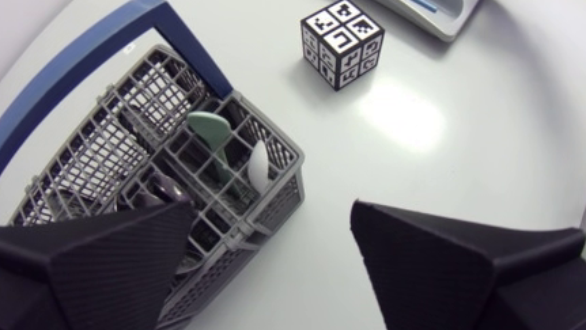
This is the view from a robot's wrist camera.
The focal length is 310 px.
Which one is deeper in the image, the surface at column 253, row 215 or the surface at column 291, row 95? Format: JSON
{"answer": "surface at column 291, row 95"}
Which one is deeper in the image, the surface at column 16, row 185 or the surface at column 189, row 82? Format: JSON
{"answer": "surface at column 16, row 185"}
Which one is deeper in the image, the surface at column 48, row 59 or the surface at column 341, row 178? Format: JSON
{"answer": "surface at column 48, row 59"}
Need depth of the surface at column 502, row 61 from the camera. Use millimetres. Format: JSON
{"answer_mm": 312}
